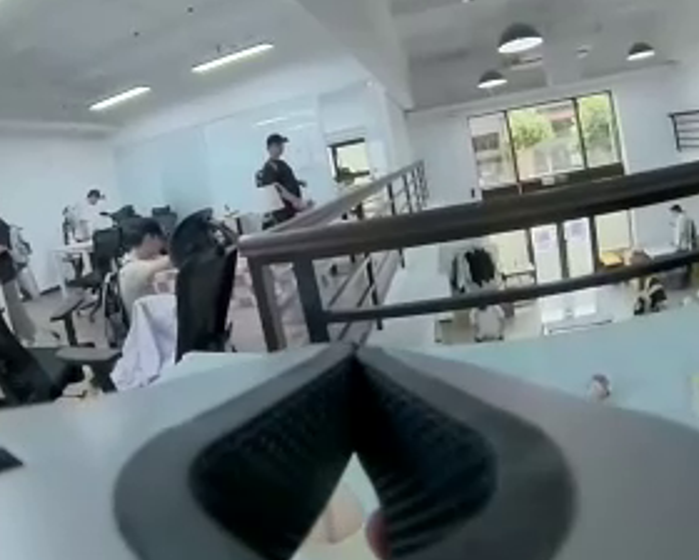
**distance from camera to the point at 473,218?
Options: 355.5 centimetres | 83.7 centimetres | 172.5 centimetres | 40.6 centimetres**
83.7 centimetres

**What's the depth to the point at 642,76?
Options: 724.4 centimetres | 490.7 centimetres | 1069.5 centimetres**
490.7 centimetres

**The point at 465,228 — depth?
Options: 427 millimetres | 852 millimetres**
852 millimetres

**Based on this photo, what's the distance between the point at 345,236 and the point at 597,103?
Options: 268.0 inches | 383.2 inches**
268.0 inches

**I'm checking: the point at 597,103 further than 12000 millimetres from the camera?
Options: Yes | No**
No

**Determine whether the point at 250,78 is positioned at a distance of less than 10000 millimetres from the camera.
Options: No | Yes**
Yes

